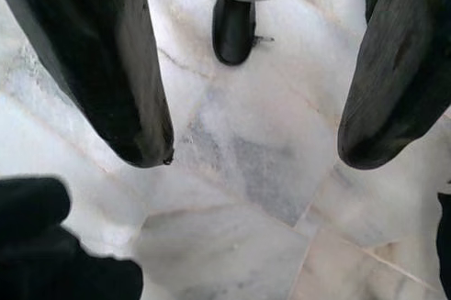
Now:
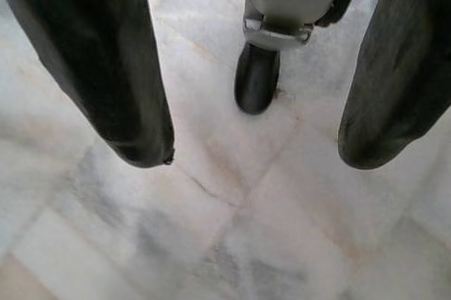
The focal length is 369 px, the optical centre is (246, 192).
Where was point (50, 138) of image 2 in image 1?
out of view
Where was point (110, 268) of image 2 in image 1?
[78, 157]
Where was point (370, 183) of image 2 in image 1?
[349, 46]
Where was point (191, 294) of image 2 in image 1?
[171, 180]
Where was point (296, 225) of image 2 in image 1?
[276, 95]
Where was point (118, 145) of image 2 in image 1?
on the gripper
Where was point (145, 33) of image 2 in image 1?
on the gripper
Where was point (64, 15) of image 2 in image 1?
on the gripper
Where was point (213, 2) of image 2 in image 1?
out of view
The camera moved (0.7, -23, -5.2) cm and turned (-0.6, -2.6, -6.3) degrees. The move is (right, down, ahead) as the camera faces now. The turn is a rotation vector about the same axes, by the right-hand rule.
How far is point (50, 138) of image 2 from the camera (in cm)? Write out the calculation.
Match in image 1: out of view, so can't triangulate
Depth by eye: about 62.4 cm
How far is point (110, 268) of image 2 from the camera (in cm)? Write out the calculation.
Match in image 1: (78, 157)
Lens distortion: small
With the camera's turn undone = (78, 157) rotated by (0.6, 2.6, 6.3) degrees = (103, 137)
Disparity in y = 137 - 268 = -131 px
Pixels from centre = 137 - 192 = -55 px
Depth = (focal length * move down - pixels from centre * move ahead) / disparity = (369 * (-23) - (-55) * (-5.2)) / (-131) = (-8487 - 286) / (-131) = -8773 / (-131) = 67.0 cm
